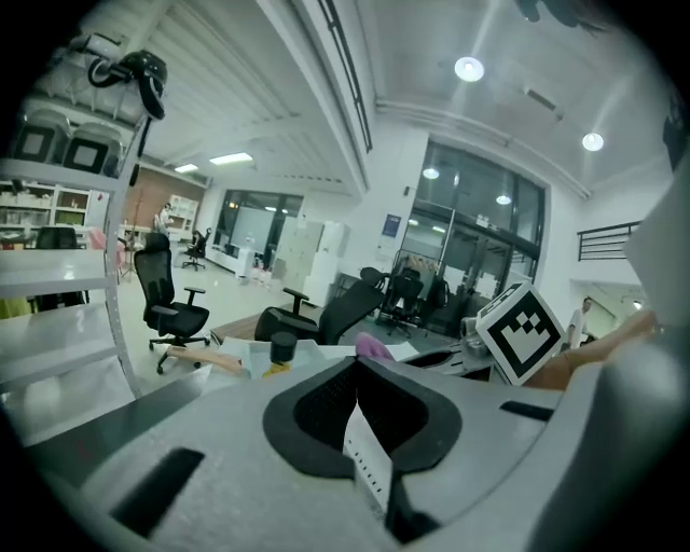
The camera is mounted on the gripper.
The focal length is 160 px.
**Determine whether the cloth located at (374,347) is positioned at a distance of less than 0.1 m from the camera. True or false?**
false

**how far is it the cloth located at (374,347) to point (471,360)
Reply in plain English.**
It comes to 0.11 m.

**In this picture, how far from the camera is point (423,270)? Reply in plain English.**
Point (423,270) sits about 3.16 m away.

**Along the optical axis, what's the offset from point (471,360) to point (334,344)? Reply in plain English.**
I'd say 0.96 m.

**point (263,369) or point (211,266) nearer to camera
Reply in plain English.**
Point (263,369), I think.

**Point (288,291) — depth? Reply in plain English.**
I'd estimate 1.33 m.

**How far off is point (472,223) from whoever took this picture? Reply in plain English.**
Roughly 3.03 m from the viewpoint.

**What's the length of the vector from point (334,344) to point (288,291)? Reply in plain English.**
roughly 0.60 m

